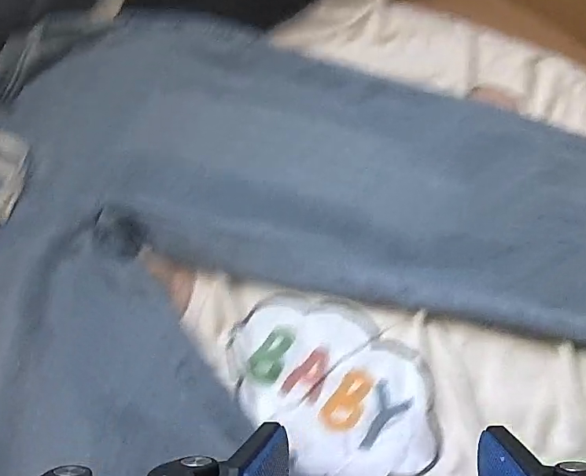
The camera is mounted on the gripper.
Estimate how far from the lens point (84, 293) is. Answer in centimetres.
47.8 cm
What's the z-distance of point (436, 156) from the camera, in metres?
0.534 m
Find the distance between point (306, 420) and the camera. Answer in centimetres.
40.4 cm
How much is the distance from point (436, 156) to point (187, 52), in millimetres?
300 mm
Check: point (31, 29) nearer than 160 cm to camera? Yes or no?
Yes
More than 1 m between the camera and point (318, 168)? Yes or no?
No
